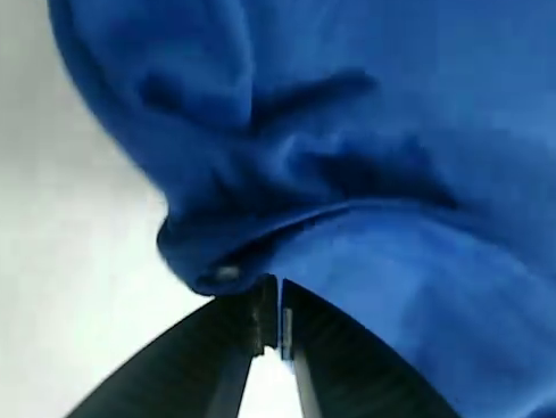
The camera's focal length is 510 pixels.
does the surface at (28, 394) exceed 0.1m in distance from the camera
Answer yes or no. Yes.
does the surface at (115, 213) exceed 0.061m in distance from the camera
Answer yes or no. Yes.
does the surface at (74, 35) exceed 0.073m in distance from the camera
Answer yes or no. Yes.
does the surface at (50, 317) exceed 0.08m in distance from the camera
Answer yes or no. Yes.
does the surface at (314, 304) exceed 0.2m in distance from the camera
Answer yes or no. No.
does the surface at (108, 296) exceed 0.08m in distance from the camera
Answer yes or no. Yes.
